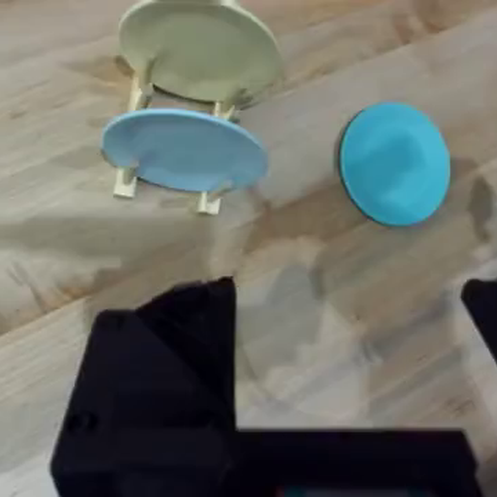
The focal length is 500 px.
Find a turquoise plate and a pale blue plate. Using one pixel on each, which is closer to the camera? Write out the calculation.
Turquoise plate: at (395, 164), depth ≈ 46.5 cm
Pale blue plate: at (187, 149), depth ≈ 34.3 cm
Depths: 34.3 < 46.5
Answer: pale blue plate
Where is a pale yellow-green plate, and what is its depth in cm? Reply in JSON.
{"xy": [200, 49], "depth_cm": 34.8}
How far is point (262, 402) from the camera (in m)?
0.421
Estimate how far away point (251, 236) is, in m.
0.426
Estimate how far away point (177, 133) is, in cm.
32.2
